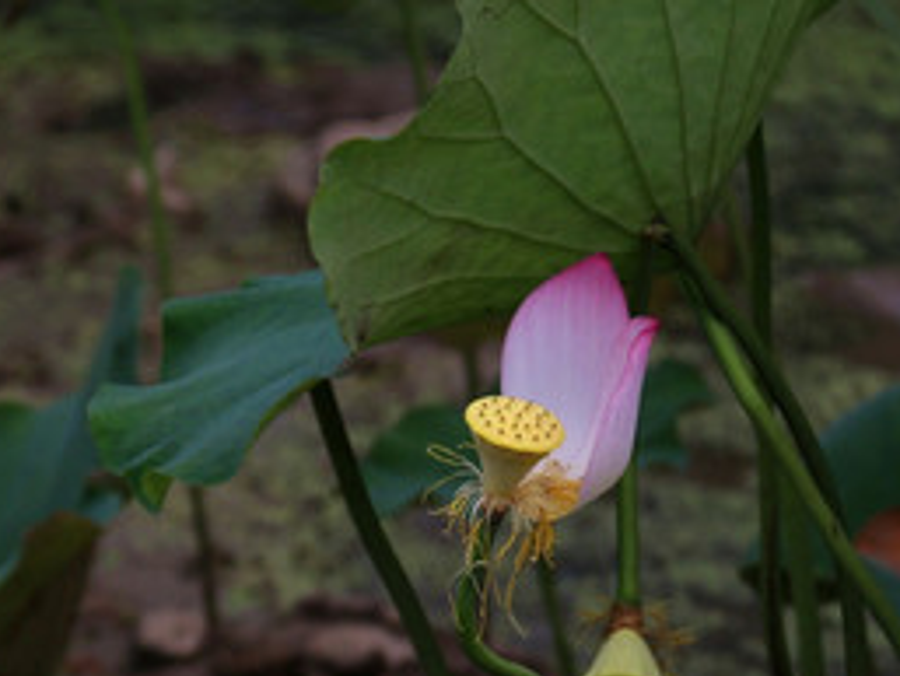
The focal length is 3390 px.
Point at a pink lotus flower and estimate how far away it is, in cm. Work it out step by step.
Location: (555, 411)
Edge pixels: (506, 597), (607, 260)
Span in the image = sqrt((607 - 506)^2 + (597 - 260)^2) = 352 px
True span ≈ 11.1 cm
Distance = focal length * true span / span in the image = 3390 * 11.1 / 352 = 106.9 cm
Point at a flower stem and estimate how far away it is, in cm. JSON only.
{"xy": [880, 600], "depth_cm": 112.4}
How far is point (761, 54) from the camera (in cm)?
110.5
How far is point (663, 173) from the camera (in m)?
1.122
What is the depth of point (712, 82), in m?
1.103
